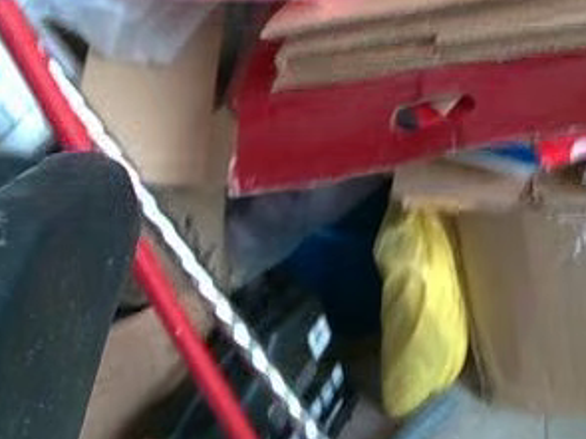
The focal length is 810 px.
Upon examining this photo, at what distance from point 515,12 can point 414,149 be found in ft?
0.366

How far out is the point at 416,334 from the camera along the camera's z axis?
0.911 meters

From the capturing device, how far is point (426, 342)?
0.918 m

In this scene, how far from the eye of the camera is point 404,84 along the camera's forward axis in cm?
55.2

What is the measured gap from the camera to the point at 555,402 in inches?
37.67

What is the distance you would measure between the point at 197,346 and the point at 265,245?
0.271 meters

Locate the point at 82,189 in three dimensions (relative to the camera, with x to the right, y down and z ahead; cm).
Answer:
(-2.3, -0.3, 8.9)

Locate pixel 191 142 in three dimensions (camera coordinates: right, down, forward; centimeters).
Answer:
(-8.8, -6.8, 70.8)

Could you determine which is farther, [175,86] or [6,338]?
[175,86]

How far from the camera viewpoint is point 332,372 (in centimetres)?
98.8

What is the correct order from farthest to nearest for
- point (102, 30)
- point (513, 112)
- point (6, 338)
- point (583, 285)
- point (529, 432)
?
point (529, 432) > point (583, 285) > point (102, 30) > point (513, 112) > point (6, 338)

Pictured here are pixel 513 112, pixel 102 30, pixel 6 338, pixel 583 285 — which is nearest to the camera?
pixel 6 338

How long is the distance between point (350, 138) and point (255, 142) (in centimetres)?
7.7

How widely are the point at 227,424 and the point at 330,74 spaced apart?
0.344m

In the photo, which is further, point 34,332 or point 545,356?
point 545,356

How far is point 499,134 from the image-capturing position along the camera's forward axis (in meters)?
0.499

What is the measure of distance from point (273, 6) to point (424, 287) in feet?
1.141

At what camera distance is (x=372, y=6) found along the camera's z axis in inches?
21.61

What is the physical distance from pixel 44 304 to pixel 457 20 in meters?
0.491

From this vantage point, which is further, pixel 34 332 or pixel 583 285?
pixel 583 285

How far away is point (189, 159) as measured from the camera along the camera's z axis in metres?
0.701

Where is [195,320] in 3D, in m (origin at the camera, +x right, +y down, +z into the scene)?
(-0.091, 0.094, 0.780)

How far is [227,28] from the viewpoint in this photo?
0.764 metres
